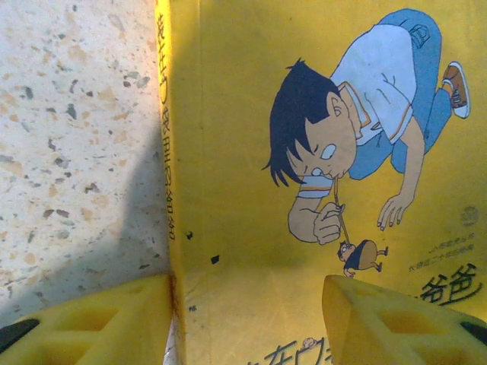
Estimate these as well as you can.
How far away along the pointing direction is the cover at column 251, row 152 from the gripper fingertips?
Approximately 1.2 centimeters.
